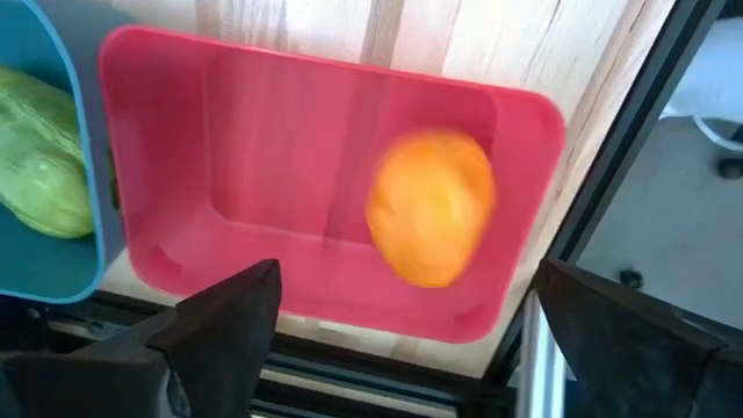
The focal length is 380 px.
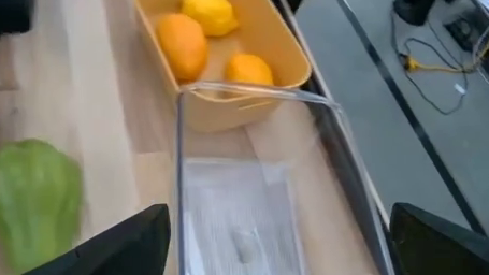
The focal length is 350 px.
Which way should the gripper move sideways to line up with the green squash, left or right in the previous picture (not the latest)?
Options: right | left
left
